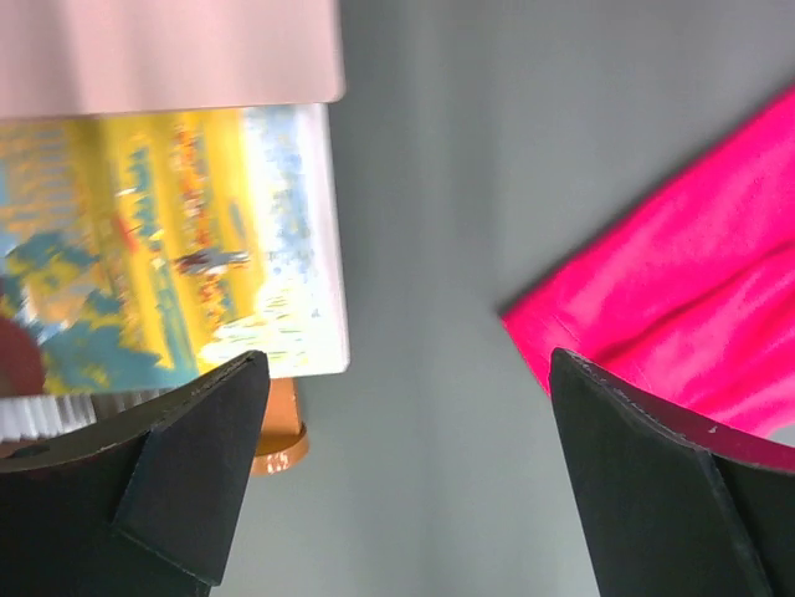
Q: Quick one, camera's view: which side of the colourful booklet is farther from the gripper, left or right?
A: left
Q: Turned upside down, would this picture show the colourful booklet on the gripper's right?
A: yes
